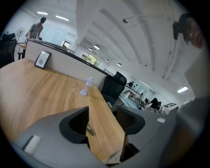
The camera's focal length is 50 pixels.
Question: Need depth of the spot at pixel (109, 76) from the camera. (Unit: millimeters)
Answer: roughly 857 millimeters

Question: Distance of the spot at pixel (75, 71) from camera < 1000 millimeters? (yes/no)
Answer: yes

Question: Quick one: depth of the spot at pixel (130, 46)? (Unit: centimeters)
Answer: roughly 302.0 centimeters

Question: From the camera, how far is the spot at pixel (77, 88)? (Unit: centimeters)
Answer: roughly 48.7 centimeters

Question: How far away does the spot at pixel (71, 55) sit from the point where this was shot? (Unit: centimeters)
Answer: roughly 49.3 centimeters

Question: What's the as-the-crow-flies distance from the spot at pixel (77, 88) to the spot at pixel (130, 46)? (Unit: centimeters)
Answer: roughly 450.7 centimeters

